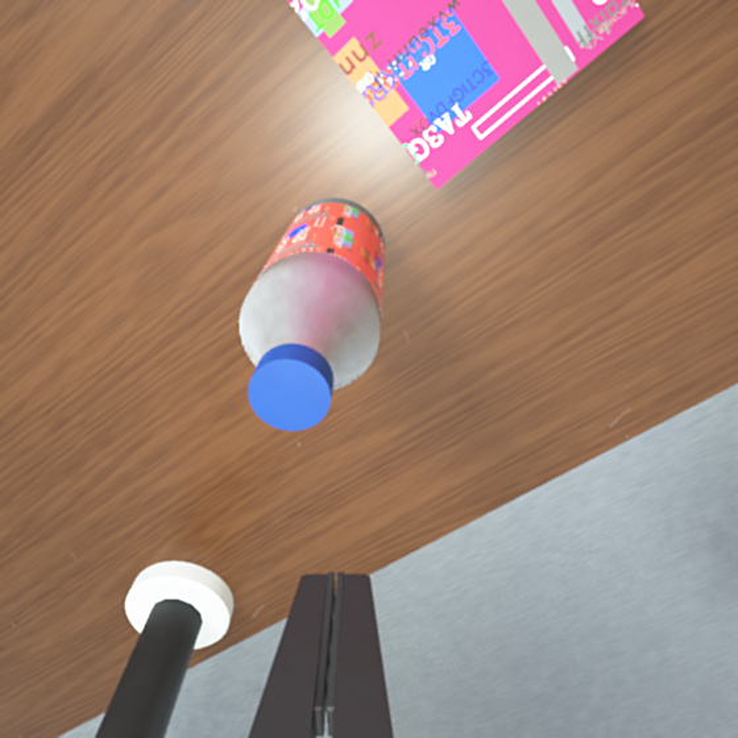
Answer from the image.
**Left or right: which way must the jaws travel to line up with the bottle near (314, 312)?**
Left.

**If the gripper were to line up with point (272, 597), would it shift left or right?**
Left.

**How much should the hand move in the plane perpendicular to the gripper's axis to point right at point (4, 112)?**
21.1 cm to the left and 8.9 cm up.

